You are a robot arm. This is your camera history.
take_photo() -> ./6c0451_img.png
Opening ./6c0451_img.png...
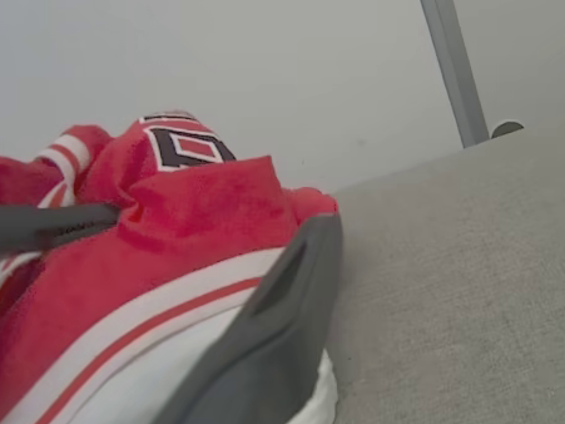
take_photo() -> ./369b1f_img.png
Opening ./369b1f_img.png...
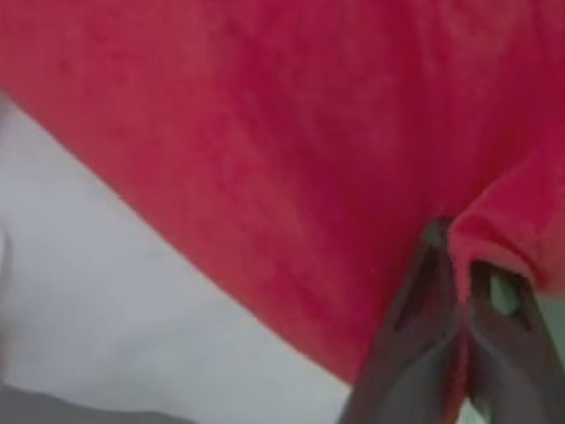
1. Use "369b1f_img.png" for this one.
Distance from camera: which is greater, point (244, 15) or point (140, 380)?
point (140, 380)
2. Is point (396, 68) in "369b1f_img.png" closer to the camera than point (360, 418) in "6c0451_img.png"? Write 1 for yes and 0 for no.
1
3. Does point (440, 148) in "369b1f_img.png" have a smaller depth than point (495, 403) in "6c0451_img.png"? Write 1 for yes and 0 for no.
1
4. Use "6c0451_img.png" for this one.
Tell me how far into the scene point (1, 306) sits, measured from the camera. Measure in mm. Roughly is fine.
272
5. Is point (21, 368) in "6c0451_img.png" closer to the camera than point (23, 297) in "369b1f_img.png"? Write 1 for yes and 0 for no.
0
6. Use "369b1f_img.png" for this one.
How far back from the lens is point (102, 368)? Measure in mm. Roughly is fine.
170
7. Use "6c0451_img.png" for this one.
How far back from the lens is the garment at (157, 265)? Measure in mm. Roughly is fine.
266
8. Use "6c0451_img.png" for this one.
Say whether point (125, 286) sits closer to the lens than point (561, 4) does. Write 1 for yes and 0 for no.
1
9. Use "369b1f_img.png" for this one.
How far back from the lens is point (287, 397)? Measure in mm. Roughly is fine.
149
